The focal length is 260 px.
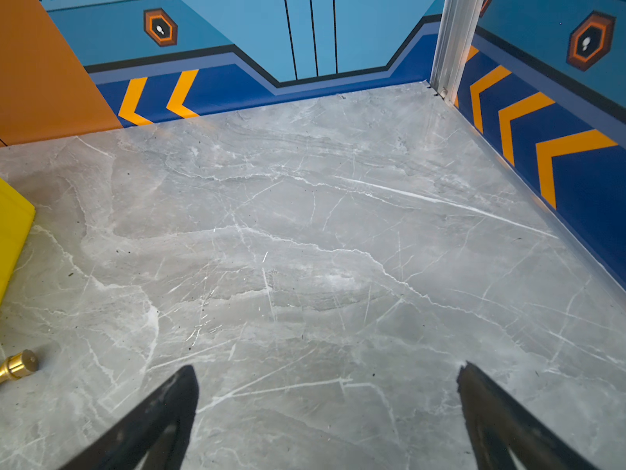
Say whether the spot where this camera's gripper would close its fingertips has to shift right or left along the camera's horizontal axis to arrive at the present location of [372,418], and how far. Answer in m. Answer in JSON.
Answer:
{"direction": "right", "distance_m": 0.035}

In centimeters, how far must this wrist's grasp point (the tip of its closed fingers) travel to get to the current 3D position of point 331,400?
10.7

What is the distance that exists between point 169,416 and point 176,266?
209mm

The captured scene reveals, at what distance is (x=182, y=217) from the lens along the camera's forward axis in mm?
311

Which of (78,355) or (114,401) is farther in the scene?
(78,355)

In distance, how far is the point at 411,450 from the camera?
16.3 cm

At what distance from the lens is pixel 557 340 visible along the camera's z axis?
18.5cm

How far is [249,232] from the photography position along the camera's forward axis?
0.932 feet

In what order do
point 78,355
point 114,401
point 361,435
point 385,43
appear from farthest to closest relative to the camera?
point 385,43 > point 78,355 > point 114,401 > point 361,435

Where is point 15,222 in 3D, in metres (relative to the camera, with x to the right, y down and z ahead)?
(-0.325, -0.014, 0.308)

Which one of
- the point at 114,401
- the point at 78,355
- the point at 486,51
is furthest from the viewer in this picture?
the point at 486,51

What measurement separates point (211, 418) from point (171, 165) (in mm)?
305

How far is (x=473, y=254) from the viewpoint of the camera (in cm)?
23.5

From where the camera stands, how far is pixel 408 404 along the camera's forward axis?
0.580ft

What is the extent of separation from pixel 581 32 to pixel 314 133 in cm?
30.8

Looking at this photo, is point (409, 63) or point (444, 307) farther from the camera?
point (409, 63)

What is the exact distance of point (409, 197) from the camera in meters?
0.287

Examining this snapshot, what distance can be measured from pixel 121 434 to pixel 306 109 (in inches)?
16.99

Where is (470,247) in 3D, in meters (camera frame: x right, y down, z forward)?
(0.149, 0.011, 0.240)

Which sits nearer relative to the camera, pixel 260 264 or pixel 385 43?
pixel 260 264

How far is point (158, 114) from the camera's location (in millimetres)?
485

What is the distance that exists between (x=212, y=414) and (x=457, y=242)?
24.1 cm

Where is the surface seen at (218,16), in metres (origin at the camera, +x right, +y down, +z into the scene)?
(-0.140, -0.305, 0.391)

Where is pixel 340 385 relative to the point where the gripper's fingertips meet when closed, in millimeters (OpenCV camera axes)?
(16, 52, 94)

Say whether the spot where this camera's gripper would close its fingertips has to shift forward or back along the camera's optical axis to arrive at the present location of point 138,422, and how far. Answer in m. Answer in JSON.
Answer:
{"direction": "back", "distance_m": 0.023}

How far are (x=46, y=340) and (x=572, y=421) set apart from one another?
39.8 centimetres

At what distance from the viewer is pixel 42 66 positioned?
417 mm
